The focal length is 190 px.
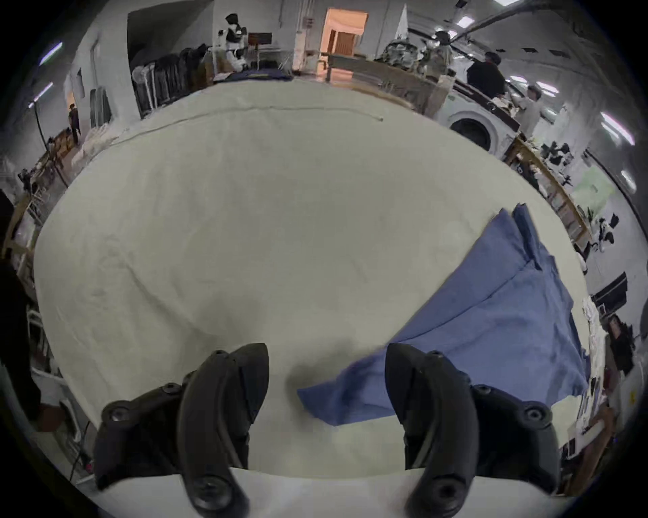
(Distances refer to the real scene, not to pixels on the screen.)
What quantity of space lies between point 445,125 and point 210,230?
1.51 m

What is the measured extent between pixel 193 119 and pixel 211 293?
0.40 metres

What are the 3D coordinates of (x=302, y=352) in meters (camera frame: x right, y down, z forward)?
(-0.016, 0.069, 0.131)

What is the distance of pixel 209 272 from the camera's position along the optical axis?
0.15 m

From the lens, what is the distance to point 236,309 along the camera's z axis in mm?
137

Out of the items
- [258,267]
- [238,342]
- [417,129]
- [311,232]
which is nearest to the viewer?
[238,342]

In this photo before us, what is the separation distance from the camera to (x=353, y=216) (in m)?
0.20

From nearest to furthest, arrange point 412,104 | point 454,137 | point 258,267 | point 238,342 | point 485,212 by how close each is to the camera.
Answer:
point 238,342
point 258,267
point 485,212
point 454,137
point 412,104

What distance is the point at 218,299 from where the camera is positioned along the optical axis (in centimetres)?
13.7

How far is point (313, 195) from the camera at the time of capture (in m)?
0.21

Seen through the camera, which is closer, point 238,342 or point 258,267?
point 238,342

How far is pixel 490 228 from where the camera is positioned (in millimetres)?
249

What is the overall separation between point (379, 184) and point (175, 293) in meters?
0.26

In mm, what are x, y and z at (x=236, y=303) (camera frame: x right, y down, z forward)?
(-69, 34, 139)

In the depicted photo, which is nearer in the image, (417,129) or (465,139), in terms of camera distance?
(417,129)

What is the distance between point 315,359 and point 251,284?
7.8 cm

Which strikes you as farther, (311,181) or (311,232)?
(311,181)

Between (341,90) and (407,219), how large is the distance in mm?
656

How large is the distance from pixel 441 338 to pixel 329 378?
116 millimetres

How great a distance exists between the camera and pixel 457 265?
197mm

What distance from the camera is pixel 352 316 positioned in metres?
0.15

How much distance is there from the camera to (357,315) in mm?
152

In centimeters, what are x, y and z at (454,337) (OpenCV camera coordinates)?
(13.4, 8.1, 15.9)
